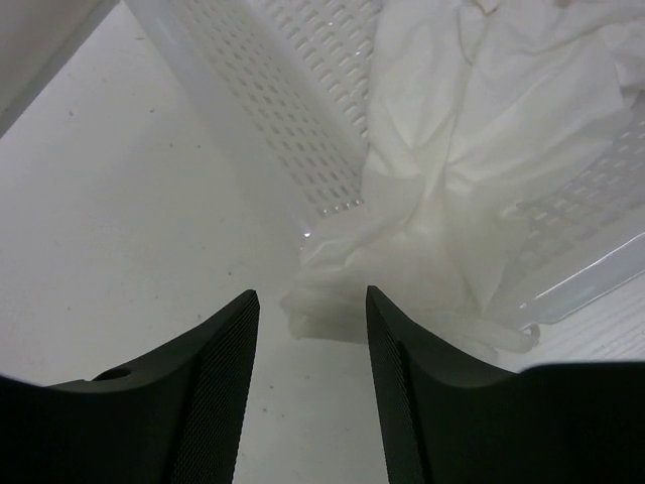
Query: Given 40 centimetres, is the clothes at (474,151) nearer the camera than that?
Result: Yes.
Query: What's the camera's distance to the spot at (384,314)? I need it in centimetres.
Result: About 11.4 centimetres.
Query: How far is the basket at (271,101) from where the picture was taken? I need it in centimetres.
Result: About 21.5 centimetres.
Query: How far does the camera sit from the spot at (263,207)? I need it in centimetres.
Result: About 28.7 centimetres.
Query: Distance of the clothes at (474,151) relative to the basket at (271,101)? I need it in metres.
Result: About 0.119 metres.
